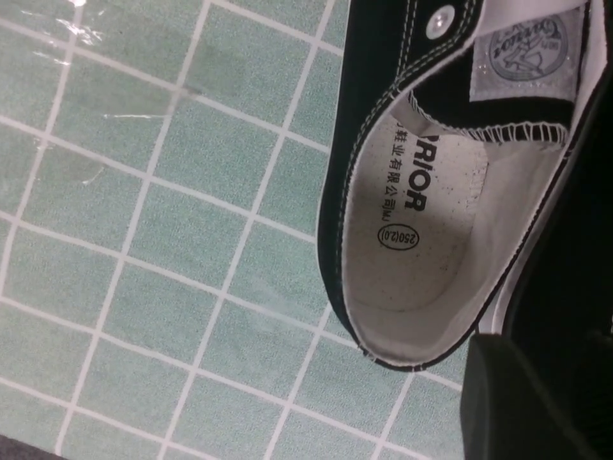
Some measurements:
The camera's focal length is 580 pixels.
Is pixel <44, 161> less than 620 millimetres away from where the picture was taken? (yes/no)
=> yes
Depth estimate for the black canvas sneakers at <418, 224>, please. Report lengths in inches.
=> I'd say 9.4 inches.
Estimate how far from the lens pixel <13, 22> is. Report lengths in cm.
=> Somewhere near 25.7 centimetres.
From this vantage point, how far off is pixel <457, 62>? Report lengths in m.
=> Close to 0.173 metres.
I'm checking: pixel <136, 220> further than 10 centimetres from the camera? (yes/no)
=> yes
